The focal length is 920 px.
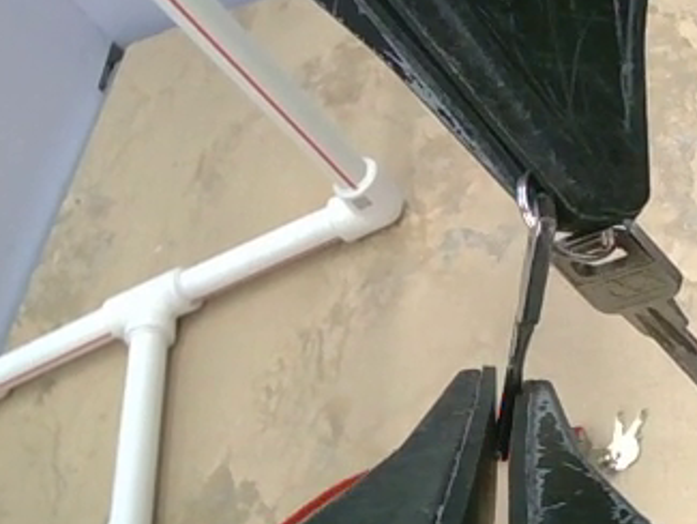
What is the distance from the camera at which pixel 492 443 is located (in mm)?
126

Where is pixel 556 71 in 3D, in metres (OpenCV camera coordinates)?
(0.031, -0.028, 0.133)

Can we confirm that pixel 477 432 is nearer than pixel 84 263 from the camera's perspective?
Yes

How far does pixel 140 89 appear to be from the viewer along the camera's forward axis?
0.958 metres

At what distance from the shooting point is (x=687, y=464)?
44.5cm

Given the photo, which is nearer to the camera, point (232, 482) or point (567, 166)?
point (567, 166)

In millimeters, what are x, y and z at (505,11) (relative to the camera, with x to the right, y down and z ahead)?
(23, -36, 132)

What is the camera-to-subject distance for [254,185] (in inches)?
30.47

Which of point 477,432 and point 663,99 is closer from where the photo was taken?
point 477,432

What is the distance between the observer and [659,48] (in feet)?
1.987

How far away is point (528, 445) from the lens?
0.357ft

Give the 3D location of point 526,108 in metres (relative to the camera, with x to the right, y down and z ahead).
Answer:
(0.026, -0.022, 0.130)

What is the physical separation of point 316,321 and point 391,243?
73 mm

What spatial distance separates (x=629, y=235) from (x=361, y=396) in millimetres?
465

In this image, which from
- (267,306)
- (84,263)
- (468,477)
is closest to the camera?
(468,477)

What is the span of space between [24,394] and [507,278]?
411mm

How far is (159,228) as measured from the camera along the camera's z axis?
2.662 feet

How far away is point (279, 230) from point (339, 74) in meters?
0.182

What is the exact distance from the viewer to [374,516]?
0.090 metres

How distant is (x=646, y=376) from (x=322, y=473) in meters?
0.214

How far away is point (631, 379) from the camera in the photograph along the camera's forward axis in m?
0.489

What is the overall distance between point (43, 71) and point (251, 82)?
1.598ft

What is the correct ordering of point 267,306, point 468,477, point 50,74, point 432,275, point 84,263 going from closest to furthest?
1. point 468,477
2. point 432,275
3. point 267,306
4. point 84,263
5. point 50,74
